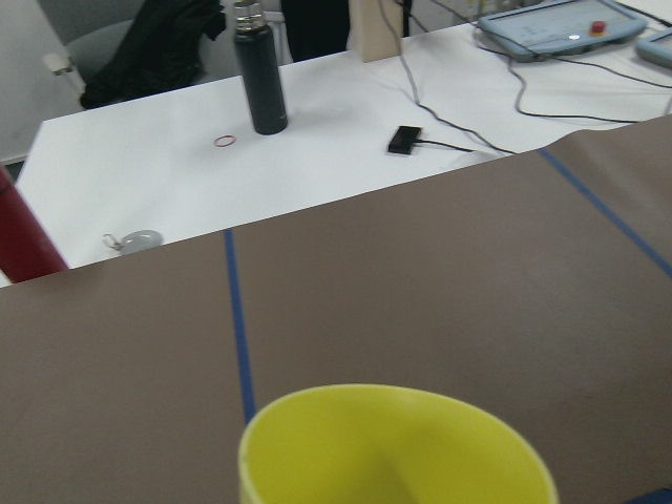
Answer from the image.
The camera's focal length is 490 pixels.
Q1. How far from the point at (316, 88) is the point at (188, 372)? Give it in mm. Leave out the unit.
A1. 747

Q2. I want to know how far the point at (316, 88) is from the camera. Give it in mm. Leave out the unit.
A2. 1024

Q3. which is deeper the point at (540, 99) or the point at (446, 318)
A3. point at (540, 99)

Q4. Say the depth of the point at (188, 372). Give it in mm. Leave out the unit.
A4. 438

